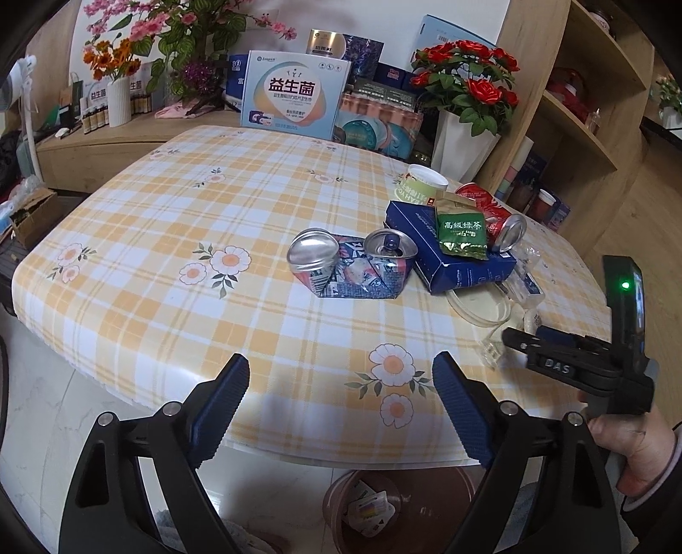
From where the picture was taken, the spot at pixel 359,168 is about 463 millimeters away.
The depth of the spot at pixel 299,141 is 508 millimeters.
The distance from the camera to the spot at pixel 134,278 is 191 millimeters.
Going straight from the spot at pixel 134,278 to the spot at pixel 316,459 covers 220 millimeters.
